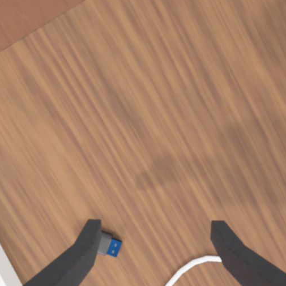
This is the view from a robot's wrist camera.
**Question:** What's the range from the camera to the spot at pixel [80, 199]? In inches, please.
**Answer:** ~8.0 inches.

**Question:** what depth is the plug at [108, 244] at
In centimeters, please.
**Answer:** ~20.1 centimeters.

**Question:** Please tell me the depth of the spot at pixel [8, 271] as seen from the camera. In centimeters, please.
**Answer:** ~20.6 centimeters.

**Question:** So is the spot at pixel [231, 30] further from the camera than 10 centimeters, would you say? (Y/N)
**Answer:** Y.

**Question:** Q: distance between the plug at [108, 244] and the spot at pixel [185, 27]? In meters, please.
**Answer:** ~0.178 meters.

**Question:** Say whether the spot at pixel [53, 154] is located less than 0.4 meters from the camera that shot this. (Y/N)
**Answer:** Y.

